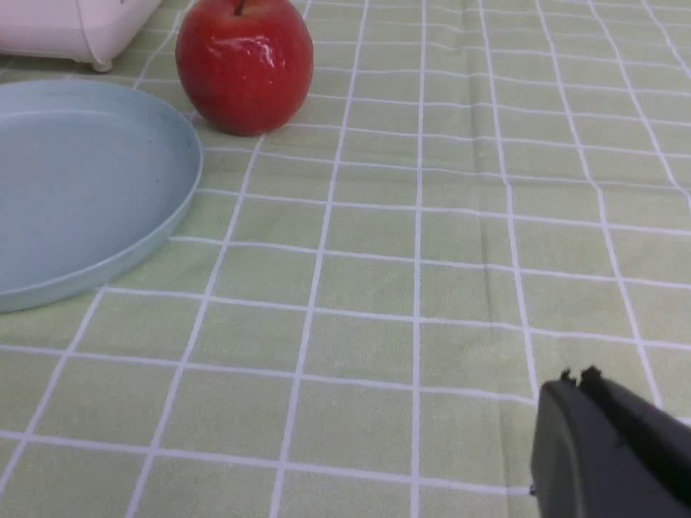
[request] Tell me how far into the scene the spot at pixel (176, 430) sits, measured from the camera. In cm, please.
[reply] 24.2 centimeters
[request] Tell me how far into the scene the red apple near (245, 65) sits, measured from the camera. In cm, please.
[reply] 35.1 centimeters
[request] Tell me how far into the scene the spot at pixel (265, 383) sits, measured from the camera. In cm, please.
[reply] 25.9 centimeters
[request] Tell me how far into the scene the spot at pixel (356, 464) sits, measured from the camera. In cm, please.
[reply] 23.4 centimeters
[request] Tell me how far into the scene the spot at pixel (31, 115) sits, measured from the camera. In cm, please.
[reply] 39.3 centimeters
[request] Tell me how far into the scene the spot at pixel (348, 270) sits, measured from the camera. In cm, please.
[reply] 31.0 centimeters
